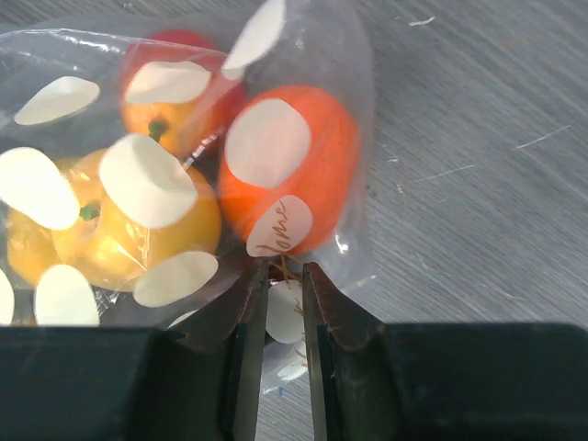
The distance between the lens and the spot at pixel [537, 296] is twenty-three centimetres.
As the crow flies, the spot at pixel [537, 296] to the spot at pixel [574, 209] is six centimetres.
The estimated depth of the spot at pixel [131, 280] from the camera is twelve centimetres.
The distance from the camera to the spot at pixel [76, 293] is thirteen centimetres.
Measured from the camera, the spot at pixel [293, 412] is twenty-seven centimetres away.
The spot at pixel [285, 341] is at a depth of fifteen centimetres.
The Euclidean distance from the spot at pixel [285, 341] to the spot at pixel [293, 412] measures fifteen centimetres.
